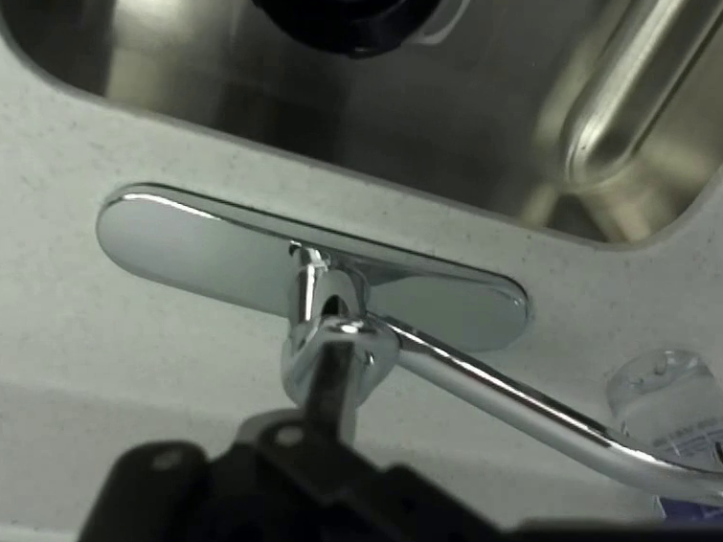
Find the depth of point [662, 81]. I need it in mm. 474 millimeters
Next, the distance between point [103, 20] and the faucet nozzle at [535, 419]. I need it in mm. 346 millimeters
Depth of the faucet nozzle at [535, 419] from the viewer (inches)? 13.4 inches
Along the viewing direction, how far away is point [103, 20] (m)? 0.440 meters
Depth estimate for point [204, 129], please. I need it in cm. 36.2 centimeters
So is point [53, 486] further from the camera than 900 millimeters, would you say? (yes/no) No
